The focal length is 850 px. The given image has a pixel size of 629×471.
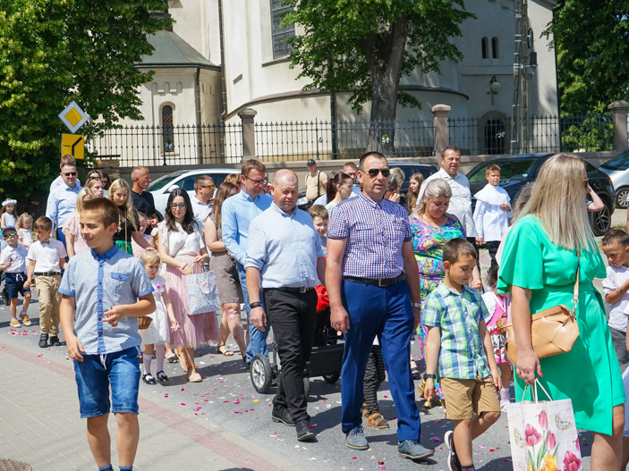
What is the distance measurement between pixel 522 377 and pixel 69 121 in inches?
502

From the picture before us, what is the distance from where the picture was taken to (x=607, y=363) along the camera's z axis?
4.28 m

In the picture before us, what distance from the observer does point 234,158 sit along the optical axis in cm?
3149

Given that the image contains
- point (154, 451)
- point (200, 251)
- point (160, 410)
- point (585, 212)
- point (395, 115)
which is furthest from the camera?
point (395, 115)

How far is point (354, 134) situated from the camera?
107ft

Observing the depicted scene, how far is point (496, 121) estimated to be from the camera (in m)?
43.8

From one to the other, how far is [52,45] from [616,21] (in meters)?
23.1

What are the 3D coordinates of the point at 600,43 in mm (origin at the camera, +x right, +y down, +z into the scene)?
(11804, -7936, 35479)

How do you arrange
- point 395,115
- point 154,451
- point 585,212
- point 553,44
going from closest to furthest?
point 585,212, point 154,451, point 395,115, point 553,44

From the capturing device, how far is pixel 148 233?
1051 centimetres

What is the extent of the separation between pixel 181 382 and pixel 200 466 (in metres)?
2.87

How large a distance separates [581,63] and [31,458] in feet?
120

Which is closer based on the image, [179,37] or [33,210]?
[33,210]

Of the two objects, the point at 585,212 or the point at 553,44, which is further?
the point at 553,44

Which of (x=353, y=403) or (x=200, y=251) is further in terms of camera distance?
(x=200, y=251)

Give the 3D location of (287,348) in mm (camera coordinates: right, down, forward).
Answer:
(-206, 864, 6491)

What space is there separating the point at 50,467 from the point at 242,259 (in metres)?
2.97

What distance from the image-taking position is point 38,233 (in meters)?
10.6

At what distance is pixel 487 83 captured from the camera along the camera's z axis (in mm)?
43347

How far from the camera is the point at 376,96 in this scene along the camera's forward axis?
3101cm

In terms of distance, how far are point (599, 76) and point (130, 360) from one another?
35027 millimetres

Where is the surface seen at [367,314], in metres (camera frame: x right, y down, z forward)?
(0.37, 0.55, 5.92)

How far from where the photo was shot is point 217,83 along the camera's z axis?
46.0m
